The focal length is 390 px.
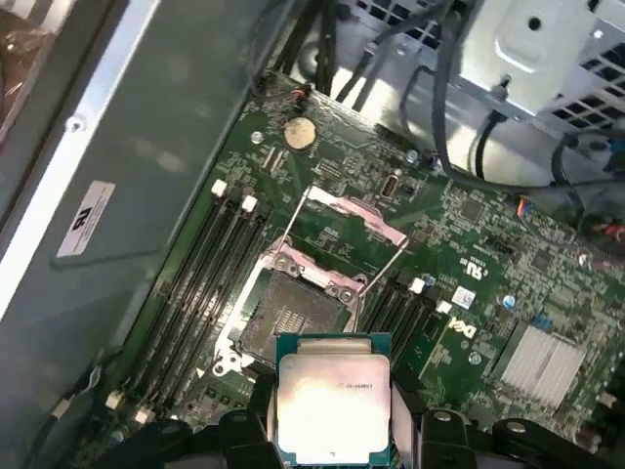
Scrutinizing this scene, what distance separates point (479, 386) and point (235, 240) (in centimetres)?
19.1

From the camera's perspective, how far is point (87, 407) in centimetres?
24.9

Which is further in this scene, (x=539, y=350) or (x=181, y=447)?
(x=539, y=350)

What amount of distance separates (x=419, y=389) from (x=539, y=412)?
0.19 m

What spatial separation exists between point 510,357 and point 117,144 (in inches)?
9.99

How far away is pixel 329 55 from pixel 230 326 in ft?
0.63

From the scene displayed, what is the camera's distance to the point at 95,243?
0.16 m

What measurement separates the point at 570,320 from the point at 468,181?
0.396 ft

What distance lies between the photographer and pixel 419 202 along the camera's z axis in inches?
10.06

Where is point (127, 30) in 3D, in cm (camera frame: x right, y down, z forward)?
(-4.9, -5.6, 10.2)

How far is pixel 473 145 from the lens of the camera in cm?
26.7

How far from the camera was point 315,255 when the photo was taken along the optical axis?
10.06 inches

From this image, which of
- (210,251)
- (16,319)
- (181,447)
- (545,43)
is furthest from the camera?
(210,251)

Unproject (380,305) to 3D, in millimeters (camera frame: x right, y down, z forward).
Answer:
(45, 42, 252)

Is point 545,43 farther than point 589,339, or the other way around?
point 589,339

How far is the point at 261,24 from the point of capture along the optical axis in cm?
20.9

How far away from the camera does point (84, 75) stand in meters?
0.10

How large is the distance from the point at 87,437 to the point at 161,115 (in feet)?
0.75

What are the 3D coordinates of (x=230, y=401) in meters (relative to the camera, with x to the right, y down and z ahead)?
(-0.053, 0.108, 0.258)

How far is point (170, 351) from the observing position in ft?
0.83

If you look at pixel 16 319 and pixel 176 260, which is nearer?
pixel 16 319

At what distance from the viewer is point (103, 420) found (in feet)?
0.84

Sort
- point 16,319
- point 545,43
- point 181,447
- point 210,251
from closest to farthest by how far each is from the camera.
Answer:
point 181,447 → point 16,319 → point 545,43 → point 210,251
